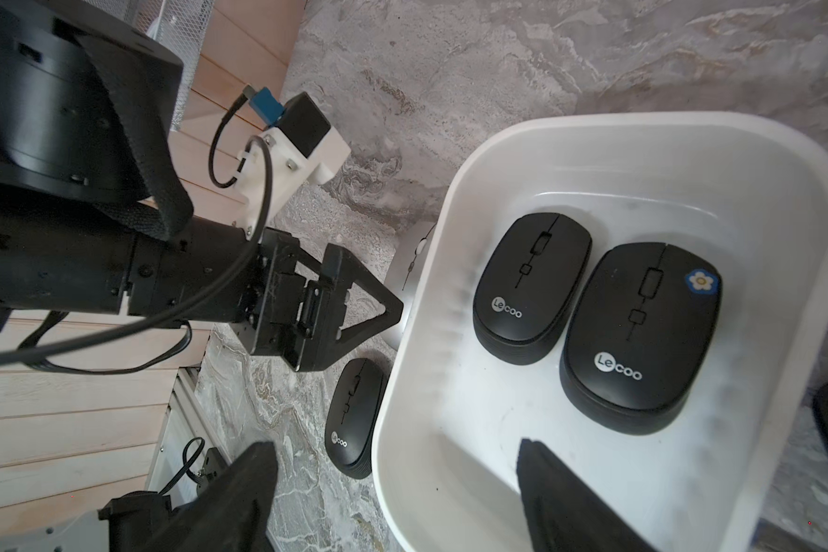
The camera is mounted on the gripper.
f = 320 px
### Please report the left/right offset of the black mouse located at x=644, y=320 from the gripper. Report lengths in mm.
125 mm right to line up with the black mouse located at x=644, y=320.

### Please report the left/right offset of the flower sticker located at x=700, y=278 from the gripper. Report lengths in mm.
147 mm right to line up with the flower sticker located at x=700, y=278.

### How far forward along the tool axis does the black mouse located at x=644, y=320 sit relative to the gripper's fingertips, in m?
0.074 m from the fingertips.

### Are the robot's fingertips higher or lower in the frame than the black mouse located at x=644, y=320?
In the frame, the robot's fingertips appear lower than the black mouse located at x=644, y=320.

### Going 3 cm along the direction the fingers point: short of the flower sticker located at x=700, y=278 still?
Yep

